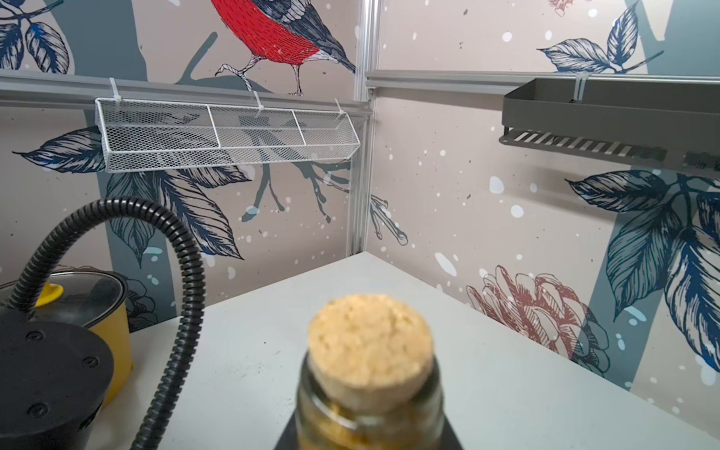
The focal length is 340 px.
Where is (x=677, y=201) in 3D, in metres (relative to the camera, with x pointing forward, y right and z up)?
(0.467, 0.453, 0.031)

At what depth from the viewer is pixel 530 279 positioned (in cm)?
63.3

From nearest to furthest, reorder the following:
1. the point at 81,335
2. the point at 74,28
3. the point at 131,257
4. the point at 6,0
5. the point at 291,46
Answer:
1. the point at 81,335
2. the point at 6,0
3. the point at 74,28
4. the point at 131,257
5. the point at 291,46

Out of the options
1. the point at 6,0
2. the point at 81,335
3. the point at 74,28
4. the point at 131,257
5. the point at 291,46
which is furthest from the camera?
the point at 291,46

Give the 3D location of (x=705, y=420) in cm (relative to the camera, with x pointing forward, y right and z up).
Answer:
(47.5, 50.0, -26.4)

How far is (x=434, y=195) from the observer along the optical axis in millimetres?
759

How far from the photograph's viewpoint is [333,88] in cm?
77.6

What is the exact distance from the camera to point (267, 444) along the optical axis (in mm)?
402

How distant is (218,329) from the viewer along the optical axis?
0.58 m

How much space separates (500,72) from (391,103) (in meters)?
0.28

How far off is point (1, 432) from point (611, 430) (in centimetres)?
60.1

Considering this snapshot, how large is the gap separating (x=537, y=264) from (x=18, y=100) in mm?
803

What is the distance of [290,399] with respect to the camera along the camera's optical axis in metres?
0.46

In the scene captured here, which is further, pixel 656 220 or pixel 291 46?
pixel 291 46

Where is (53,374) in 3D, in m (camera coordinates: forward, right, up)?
(0.161, -0.143, -0.065)

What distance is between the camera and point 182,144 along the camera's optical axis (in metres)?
0.55

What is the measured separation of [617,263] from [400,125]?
496 millimetres

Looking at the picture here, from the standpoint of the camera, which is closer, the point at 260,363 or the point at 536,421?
the point at 536,421

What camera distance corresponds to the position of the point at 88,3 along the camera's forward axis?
0.47 metres

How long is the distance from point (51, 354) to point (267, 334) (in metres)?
0.43

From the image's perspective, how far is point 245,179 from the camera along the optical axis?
697 millimetres

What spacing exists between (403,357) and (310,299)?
64.3 cm

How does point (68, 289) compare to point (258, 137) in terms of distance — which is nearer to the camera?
point (68, 289)
